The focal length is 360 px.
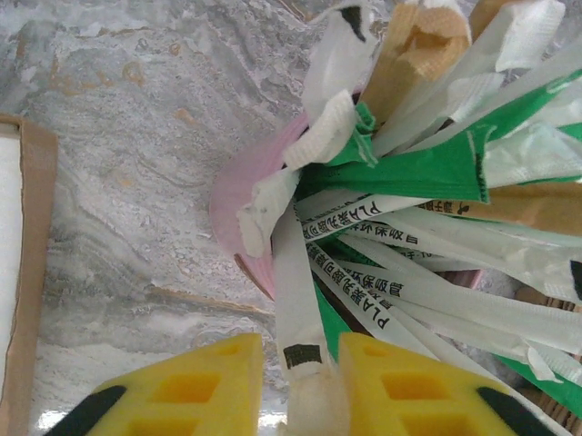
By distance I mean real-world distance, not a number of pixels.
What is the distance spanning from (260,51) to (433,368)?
0.264 metres

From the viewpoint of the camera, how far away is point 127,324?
0.819 ft

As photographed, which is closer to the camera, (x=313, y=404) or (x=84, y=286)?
(x=313, y=404)

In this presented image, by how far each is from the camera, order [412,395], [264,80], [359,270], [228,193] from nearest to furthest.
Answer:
[412,395] < [359,270] < [228,193] < [264,80]

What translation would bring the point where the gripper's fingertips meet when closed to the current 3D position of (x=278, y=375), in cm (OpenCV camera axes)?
(-1.5, 9.3, 19.7)

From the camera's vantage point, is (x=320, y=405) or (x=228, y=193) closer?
(x=320, y=405)

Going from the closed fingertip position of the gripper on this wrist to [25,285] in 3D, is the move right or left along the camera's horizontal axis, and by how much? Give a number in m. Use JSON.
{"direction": "left", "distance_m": 0.151}

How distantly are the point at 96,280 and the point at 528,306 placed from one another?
247 millimetres

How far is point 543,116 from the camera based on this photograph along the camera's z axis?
0.269ft

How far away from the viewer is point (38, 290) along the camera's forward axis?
0.722ft

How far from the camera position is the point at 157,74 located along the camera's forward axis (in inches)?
9.81

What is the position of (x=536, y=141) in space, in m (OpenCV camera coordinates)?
(0.047, -0.015, 0.069)

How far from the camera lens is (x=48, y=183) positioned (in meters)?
0.219

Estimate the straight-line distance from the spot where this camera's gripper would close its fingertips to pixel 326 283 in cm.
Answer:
6.9

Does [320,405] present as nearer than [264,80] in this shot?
Yes

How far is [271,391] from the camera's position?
28.8 cm

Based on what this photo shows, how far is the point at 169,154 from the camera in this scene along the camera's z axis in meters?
0.254

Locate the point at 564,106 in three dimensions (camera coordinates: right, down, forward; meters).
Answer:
(0.061, -0.025, 0.080)

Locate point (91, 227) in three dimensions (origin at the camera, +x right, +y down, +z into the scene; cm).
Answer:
(-13.8, 0.6, 23.9)

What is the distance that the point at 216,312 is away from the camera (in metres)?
0.270

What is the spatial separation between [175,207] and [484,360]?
338 mm

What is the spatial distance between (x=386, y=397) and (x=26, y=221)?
20.9 cm

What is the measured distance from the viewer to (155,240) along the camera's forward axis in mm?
253

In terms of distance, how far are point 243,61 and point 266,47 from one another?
0.023 meters

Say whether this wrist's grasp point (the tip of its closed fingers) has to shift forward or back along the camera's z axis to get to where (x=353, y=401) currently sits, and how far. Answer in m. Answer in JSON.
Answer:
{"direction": "back", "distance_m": 0.023}

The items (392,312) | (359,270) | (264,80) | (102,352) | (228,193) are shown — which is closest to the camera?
(392,312)

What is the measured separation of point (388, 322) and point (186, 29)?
24.1 centimetres
